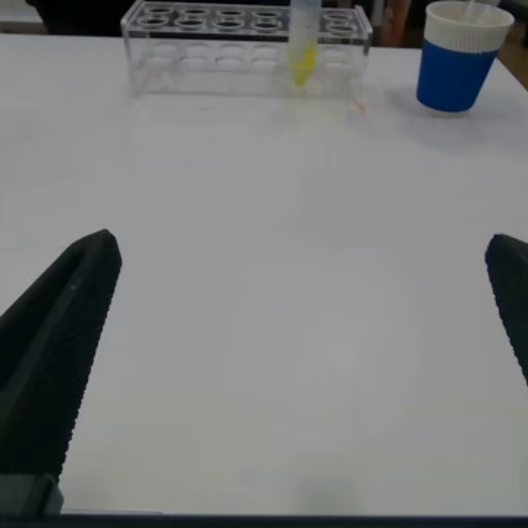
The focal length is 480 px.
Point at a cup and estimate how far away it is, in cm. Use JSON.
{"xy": [465, 27], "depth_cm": 41.5}
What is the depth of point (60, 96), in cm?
49.3
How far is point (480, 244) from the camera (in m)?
0.342
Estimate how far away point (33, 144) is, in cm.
42.2
